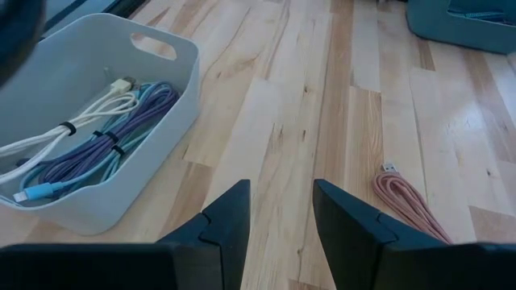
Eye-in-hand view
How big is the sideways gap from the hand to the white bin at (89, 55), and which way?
0.202m left.
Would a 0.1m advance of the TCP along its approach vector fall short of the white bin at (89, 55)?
Yep.
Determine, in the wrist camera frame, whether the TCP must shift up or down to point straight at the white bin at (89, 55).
Up.
